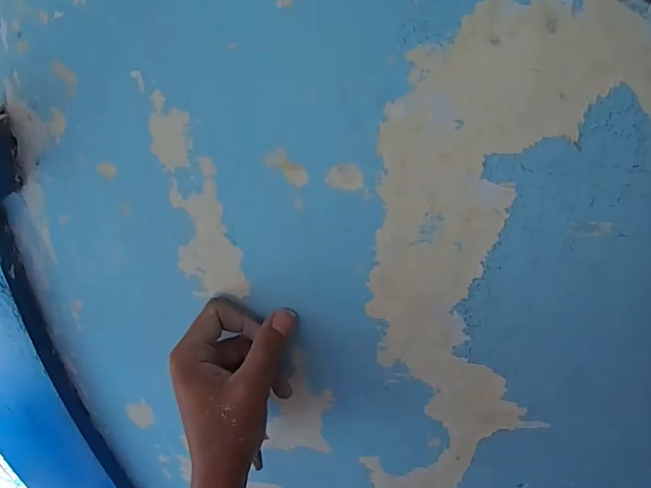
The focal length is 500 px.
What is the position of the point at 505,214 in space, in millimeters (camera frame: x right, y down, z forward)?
(110, -19, 291)

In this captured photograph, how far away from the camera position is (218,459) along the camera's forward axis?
0.311 m

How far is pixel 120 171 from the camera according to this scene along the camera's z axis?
1.045ft

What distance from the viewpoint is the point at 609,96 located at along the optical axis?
9.48 inches

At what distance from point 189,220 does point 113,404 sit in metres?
0.253

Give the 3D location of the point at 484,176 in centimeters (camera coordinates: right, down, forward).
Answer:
(9.3, -4.1, 28.2)

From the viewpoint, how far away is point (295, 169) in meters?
0.301

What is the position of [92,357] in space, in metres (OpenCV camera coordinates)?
(-0.227, 0.102, 0.430)

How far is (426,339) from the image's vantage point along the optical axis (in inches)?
13.81

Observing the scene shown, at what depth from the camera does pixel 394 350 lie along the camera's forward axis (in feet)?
1.188

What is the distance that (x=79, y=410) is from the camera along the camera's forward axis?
462 mm

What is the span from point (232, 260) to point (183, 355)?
7.3cm

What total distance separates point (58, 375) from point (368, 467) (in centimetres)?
32.1

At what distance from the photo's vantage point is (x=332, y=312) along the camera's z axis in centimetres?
35.3

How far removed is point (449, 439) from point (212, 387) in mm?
217

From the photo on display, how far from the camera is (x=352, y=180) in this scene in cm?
29.8
